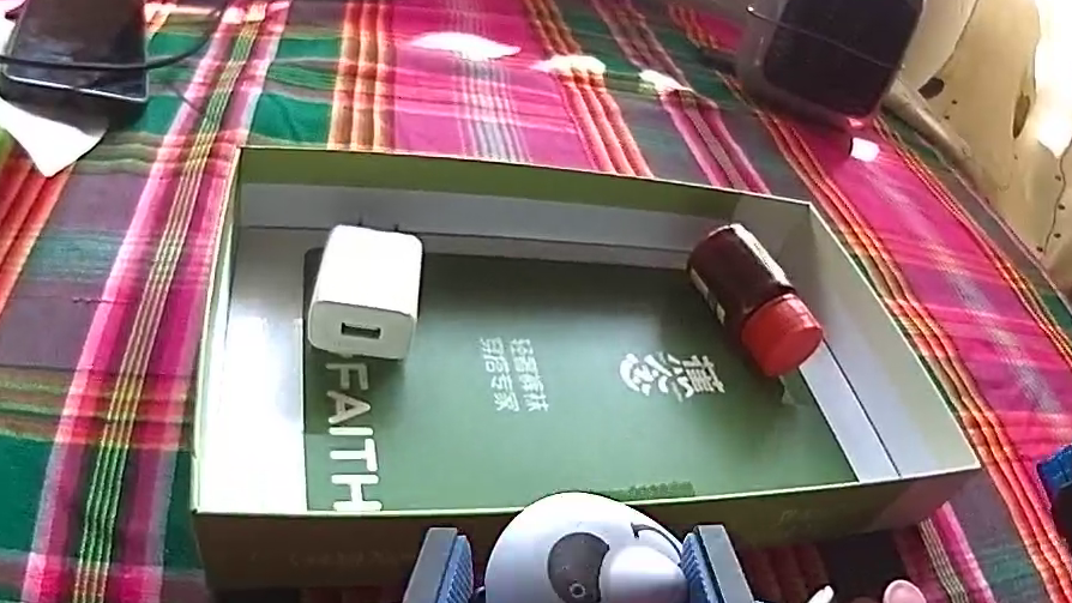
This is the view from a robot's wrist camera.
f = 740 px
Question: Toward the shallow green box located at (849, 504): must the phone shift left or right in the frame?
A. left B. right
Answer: B

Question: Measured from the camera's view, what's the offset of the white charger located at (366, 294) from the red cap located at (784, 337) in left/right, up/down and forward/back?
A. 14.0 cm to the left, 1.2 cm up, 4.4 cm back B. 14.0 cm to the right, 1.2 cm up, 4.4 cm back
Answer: A

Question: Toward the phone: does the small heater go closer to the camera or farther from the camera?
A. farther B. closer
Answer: B

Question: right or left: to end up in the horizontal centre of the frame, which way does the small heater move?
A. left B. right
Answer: A

